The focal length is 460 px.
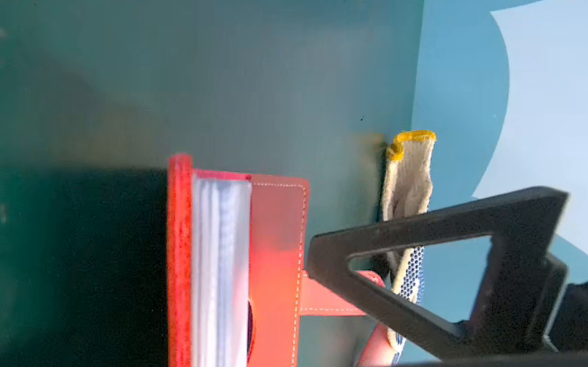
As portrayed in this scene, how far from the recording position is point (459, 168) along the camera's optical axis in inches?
25.21

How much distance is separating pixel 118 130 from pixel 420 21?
1.811 feet

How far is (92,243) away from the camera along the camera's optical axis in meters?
0.095

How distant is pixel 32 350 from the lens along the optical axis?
0.262ft

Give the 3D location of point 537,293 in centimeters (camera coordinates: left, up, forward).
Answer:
(-7.5, -3.5, 16.8)

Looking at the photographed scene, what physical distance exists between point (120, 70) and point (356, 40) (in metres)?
0.232

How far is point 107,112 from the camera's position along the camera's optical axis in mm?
99

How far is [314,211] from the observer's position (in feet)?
0.848

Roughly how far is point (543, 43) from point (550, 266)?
526mm

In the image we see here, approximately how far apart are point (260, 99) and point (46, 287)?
0.113 meters

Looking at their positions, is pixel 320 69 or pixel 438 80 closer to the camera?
pixel 320 69

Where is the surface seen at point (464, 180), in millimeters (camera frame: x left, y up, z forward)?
(-199, -2, 640)

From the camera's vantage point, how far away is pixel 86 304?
0.309 ft

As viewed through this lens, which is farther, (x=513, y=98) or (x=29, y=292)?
(x=513, y=98)

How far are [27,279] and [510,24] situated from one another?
2.132 feet

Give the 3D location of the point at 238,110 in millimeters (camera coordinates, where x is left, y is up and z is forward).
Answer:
(20, 23, 162)

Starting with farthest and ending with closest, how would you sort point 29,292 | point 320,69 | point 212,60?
1. point 320,69
2. point 212,60
3. point 29,292

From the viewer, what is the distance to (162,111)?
119 millimetres

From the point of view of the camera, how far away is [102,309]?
99mm

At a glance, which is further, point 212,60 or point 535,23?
point 535,23

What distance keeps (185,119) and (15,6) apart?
0.059 m

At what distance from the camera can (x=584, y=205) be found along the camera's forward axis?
0.619 meters

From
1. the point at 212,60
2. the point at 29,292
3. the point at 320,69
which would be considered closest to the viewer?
the point at 29,292
